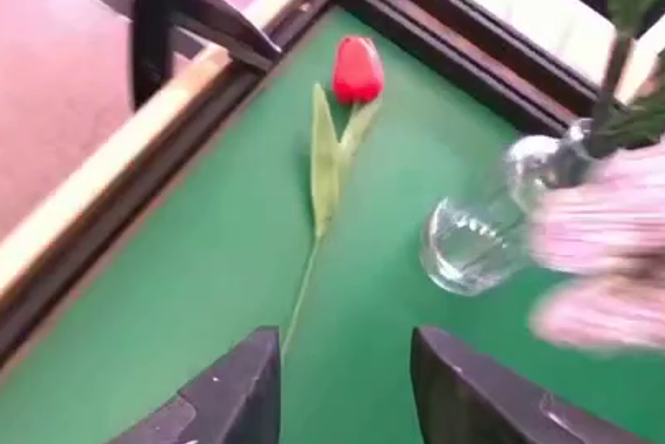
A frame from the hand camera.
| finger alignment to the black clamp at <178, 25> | left: 9 centimetres, then up: 8 centimetres |
